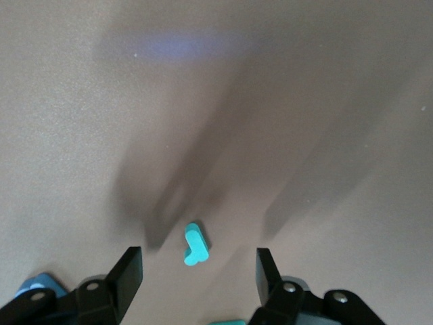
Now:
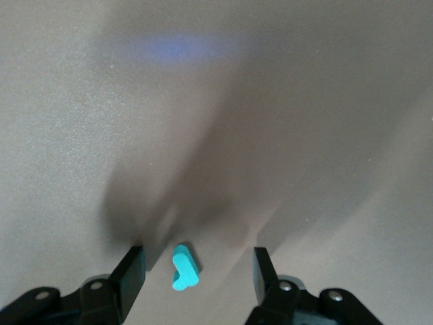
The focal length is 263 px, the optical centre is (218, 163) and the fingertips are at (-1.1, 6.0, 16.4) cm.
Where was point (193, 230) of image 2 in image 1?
[204, 209]
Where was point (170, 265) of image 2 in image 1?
[182, 241]
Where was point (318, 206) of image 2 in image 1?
[318, 188]
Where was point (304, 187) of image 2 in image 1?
[305, 171]
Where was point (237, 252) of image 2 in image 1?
[245, 231]
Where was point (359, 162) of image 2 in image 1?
[356, 148]
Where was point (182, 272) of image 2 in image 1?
[193, 248]
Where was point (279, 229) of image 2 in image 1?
[283, 210]
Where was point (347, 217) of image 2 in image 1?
[344, 198]
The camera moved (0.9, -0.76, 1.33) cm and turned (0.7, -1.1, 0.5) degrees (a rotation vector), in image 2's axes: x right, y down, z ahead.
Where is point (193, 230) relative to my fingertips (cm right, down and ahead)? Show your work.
In image 1: (204, 209)
Lens distortion: small
With the camera's turn undone = (204, 209) rotated by (-0.7, 1.1, -0.5) degrees = (209, 212)
Disparity in y = 212 − 230 = -18 px
Pixels from centre = 212 − 163 = 49 px
Depth = (focal length × move down − pixels from centre × move ahead) / disparity = (263 × (-0.76) − 49 × 1.33) / (-18) = (-199.88 − 65.17) / (-18) = -265.05 / (-18) = 14.7 cm
Right of the camera = (x − centre x) × depth / focal length = (193 − 218) × 14.7 / 263 = -1.4 cm
Down from the camera = (y − centre y) × depth / focal length = (230 − 163) × 14.7 / 263 = 3.7 cm
Offset = (right, down, depth) − fingertips = (-1.4, 3.7, 14.7) − (-1.1, 6.0, 16.4) = (-0.3, -2.3, -1.7) cm
Is that point where the fingertips would close? no
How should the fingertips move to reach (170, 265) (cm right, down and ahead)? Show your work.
In image 1: (182, 241)
Lens distortion: small
With the camera's turn undone = (182, 241) rotated by (-0.7, 1.1, -0.5) degrees = (188, 245)
Disparity in y = 245 − 265 = -20 px
Pixels from centre = 245 − 163 = 82 px
Depth = (focal length × move down − pixels from centre × move ahead) / disparity = (263 × (-0.76) − 82 × 1.33) / (-20) = (-199.88 − 109.06) / (-20) = -308.94 / (-20) = 15.4 cm
Right of the camera = (x − centre x) × depth / focal length = (170 − 218) × 15.4 / 263 = -2.8 cm
Down from the camera = (y − centre y) × depth / focal length = (265 − 163) × 15.4 / 263 = 6.0 cm
Offset = (right, down, depth) − fingertips = (-2.8, 6.0, 15.4) − (-1.1, 6.0, 16.4) = (-1.7, 0.0, -1.0) cm
Is that point where the fingertips would close? yes
